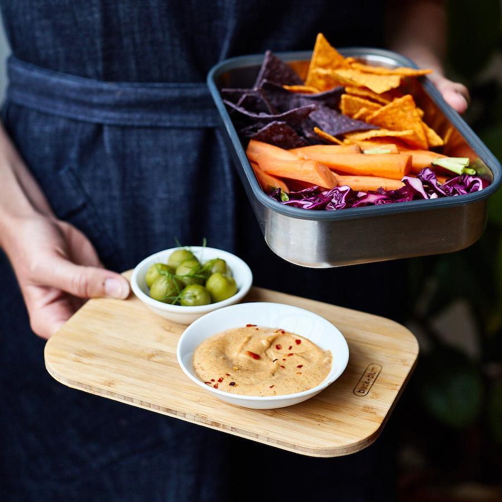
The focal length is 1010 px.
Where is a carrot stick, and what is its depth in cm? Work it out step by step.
Pixel: (367, 163)
Edge pixels: (309, 155), (410, 167)
Size in the image = sqrt((410 - 309)^2 + (167 - 155)^2) = 102 px
Physical size ≈ 6.8 cm
Distance from the camera = focal length * physical size / size in the image = 1010 * 6.8 / 102 = 67.3 cm
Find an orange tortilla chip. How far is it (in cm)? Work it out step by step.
Pixel: (390, 70)
Edge pixels: (351, 66), (431, 72)
Size in the image = sqrt((431 - 351)^2 + (72 - 66)^2) = 80 px
Physical size ≈ 6.1 cm
Distance from the camera = focal length * physical size / size in the image = 1010 * 6.1 / 80 = 77.0 cm
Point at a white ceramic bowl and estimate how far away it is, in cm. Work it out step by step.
Pixel: (271, 320)
Edge pixels: (178, 343), (347, 347)
Size in the image = sqrt((347 - 178)^2 + (347 - 343)^2) = 169 px
Physical size ≈ 11.1 cm
Distance from the camera = focal length * physical size / size in the image = 1010 * 11.1 / 169 = 66.3 cm
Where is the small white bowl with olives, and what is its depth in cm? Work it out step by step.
Pixel: (191, 281)
Edge pixels: (131, 286), (252, 277)
Size in the image = sqrt((252 - 131)^2 + (286 - 277)^2) = 121 px
Physical size ≈ 8.5 cm
Distance from the camera = focal length * physical size / size in the image = 1010 * 8.5 / 121 = 71.0 cm
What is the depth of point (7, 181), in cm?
80.2
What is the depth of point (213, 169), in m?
0.807
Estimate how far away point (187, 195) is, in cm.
80.0
